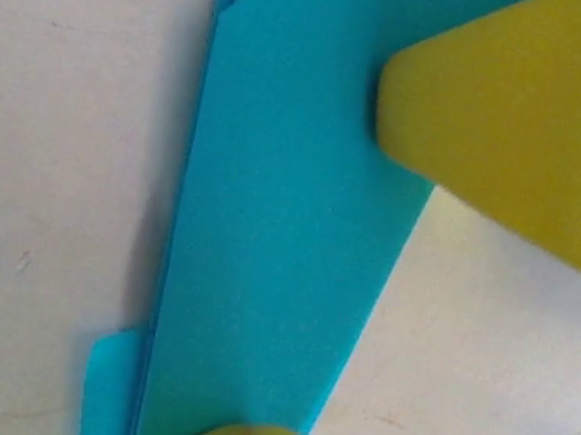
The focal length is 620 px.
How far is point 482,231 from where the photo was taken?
4.88 inches

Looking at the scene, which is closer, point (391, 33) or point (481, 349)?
point (391, 33)

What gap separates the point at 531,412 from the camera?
0.15 metres

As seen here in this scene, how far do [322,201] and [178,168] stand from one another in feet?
0.08

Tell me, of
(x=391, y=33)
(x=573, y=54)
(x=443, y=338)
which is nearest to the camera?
(x=573, y=54)

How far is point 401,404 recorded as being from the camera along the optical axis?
11.9 centimetres

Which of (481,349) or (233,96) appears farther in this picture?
(481,349)

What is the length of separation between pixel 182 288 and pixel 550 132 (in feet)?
0.16

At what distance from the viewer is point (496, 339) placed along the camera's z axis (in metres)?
0.14

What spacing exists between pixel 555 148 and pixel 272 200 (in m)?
0.04

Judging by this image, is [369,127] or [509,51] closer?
[509,51]

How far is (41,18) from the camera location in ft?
0.21

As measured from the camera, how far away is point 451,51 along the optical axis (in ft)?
0.27

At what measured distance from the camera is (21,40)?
64 mm

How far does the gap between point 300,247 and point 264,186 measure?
12mm

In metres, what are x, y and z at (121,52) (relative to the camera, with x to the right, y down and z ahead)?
(-0.020, -0.019, 0.071)

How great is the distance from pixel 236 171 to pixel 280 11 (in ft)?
0.07

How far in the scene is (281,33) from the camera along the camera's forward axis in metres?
0.08

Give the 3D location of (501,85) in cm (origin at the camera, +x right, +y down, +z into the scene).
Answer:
(2.5, -1.6, 7.7)

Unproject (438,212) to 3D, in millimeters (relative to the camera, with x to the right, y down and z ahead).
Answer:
(27, -1, 114)

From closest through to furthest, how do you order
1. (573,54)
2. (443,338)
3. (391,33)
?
(573,54) → (391,33) → (443,338)

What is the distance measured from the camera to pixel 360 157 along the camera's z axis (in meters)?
0.10
